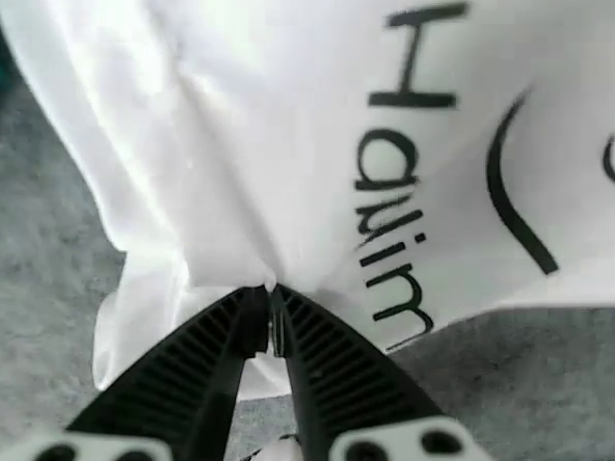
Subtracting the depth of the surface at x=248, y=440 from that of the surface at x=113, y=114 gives -91 millimetres.
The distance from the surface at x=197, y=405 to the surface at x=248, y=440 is 125 millimetres.
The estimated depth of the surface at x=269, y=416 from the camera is 191 millimetres.
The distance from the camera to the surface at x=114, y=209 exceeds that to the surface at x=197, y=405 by 37 millimetres.
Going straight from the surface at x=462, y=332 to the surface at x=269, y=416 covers 82 millimetres.
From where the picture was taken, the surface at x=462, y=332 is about 171 millimetres away.
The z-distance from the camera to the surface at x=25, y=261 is 135 millimetres.
